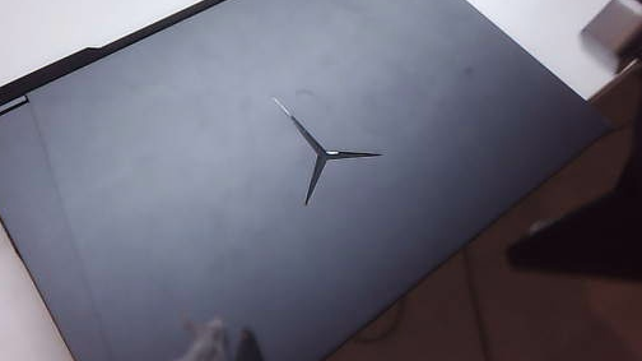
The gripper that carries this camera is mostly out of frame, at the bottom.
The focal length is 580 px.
the laptop ahead of fingertips along the tool axis: 9.7 inches.
